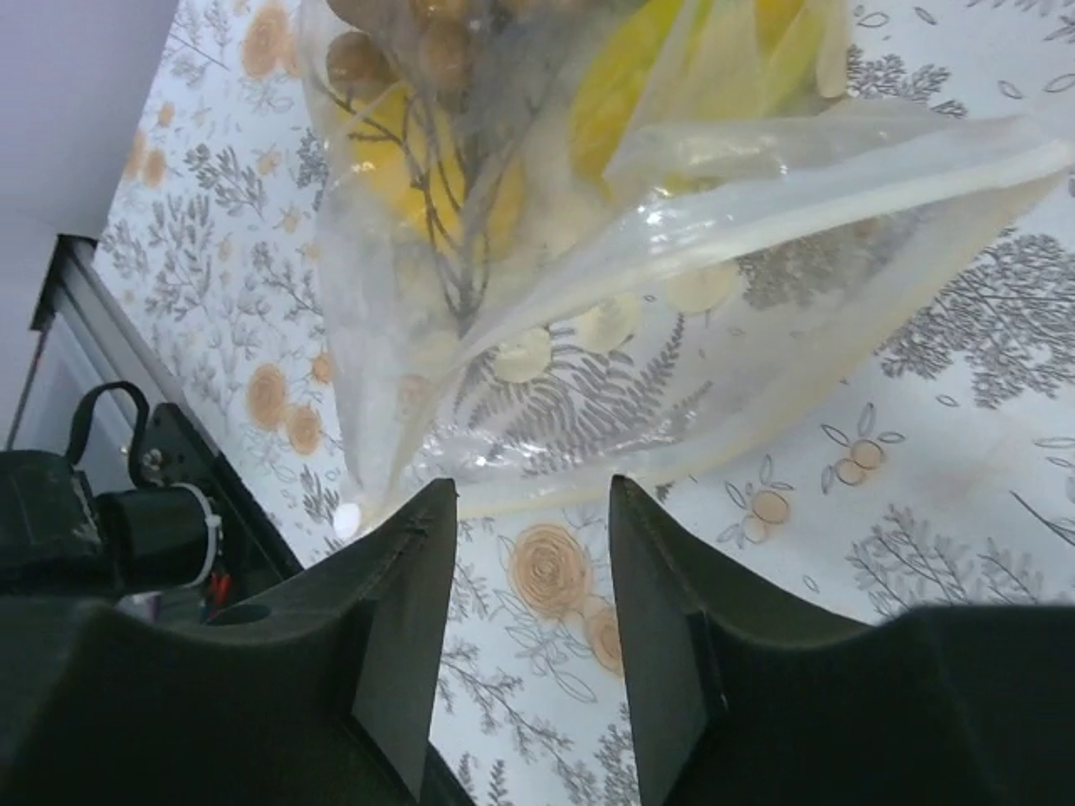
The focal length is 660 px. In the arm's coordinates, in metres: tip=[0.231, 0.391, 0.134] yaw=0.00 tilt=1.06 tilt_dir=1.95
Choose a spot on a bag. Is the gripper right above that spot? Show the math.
Bag: at (565, 205)
Spot straight below the gripper: (708, 480)
Gap right in the image: about -0.049 m
Gap up in the image: about 0.108 m
Image right, in the arm's axes = (cos(yaw), sin(yaw)) = (cos(0.00), sin(0.00)) = (1.000, 0.000)
Image up, in the arm's axes = (-sin(yaw), cos(yaw)) = (0.000, 1.000)
Move = gap right * image right + gap up * image up = -0.049 * (1.000, 0.000) + 0.108 * (0.000, 1.000) = (-0.049, 0.108) m
Target = tip + move = (0.231, 0.391) + (-0.049, 0.108) = (0.182, 0.499) m
Length of the move = sqrt((-0.049)^2 + 0.108^2) = 0.119 m
Lined up (within 0.02 m)? 0.119 >= 0.02, so no
